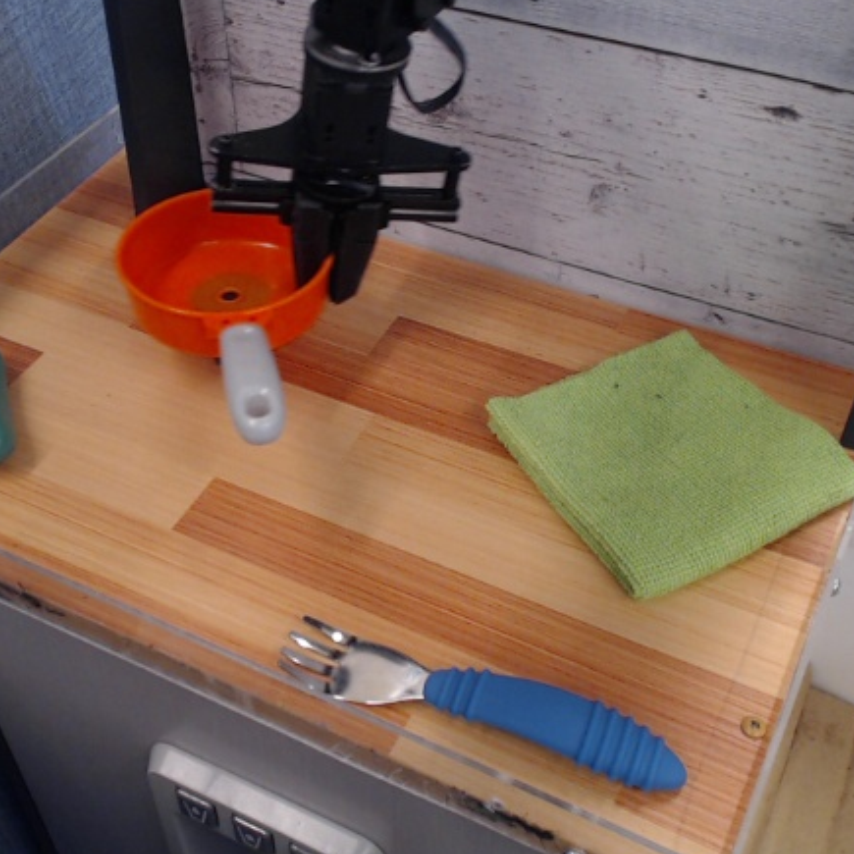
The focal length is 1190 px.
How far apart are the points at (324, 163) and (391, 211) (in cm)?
4.0
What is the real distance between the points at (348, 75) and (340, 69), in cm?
0.3
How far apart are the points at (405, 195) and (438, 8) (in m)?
0.076
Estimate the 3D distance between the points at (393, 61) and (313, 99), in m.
0.037
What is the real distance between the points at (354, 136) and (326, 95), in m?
0.020
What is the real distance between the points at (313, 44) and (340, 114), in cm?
2.8
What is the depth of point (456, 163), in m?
0.471
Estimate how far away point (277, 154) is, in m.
0.457
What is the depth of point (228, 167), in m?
0.463
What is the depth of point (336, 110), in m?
0.443
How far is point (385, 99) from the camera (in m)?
0.442
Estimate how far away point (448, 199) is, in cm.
48.5
